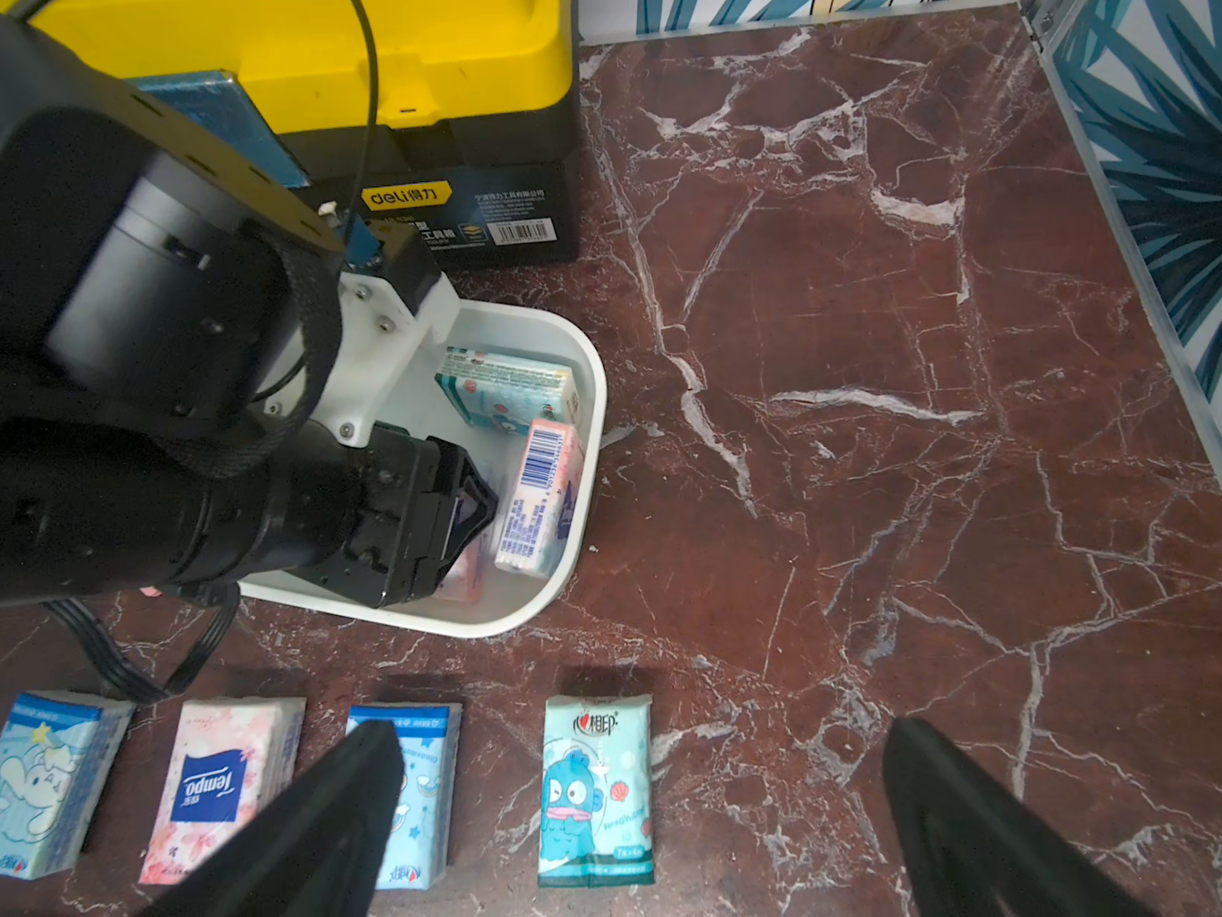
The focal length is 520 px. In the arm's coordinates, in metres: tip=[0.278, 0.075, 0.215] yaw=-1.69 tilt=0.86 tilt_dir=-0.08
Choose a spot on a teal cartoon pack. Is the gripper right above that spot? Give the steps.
Teal cartoon pack: at (28, 813)
Where the gripper would land: (660, 702)
Offset right in the picture: about -0.315 m
Offset up in the picture: about -0.051 m
Picture right, in the arm's axes = (cos(yaw), sin(yaw)) = (cos(-1.69), sin(-1.69)) = (-0.119, -0.993)
Picture up, in the arm's axes = (-sin(yaw), cos(yaw)) = (0.993, -0.119)
Move = offset right * picture right + offset up * picture up = -0.315 * (-0.119, -0.993) + (-0.051) * (0.993, -0.119) = (-0.013, 0.319) m
New position = tip + move = (0.278, 0.075) + (-0.013, 0.319) = (0.265, 0.394) m
Distance to move = sqrt((-0.013)^2 + 0.319^2) = 0.319 m
Lined up (within 0.02 m)? 0.319 >= 0.02, so no
